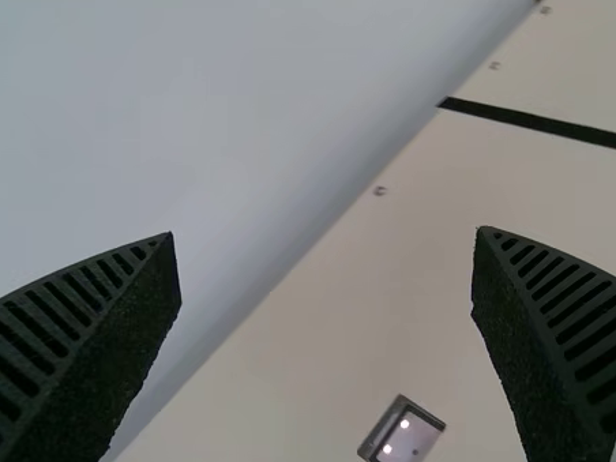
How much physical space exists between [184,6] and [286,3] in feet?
0.37

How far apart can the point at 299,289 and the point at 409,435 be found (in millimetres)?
206

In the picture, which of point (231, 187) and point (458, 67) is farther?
point (458, 67)

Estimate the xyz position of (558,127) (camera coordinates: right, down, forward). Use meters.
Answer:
(0.284, -0.118, 0.581)

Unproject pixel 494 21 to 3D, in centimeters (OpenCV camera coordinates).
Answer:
(28.9, -32.7, 80.6)

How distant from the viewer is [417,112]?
752 mm

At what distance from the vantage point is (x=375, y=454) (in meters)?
0.43

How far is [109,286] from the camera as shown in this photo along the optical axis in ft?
0.36

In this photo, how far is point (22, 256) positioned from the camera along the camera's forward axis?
0.48 metres

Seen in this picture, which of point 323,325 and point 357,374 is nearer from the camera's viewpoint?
point 357,374

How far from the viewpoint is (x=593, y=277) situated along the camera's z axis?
0.322 feet

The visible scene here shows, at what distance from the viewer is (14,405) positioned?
3.25 inches

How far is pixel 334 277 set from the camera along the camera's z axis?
0.57 meters

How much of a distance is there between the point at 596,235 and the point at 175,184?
417mm

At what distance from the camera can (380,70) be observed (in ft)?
2.21

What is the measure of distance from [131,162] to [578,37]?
1.881ft

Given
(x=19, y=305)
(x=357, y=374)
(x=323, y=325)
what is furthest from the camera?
(x=323, y=325)

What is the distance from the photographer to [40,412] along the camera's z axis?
8.2 centimetres

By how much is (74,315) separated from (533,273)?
90 mm

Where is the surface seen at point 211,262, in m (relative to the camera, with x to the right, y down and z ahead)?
(-0.106, 0.035, 0.605)

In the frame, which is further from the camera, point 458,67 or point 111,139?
point 458,67

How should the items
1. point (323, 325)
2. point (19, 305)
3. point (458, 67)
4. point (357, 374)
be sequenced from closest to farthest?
1. point (19, 305)
2. point (357, 374)
3. point (323, 325)
4. point (458, 67)

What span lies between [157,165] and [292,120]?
0.528 feet
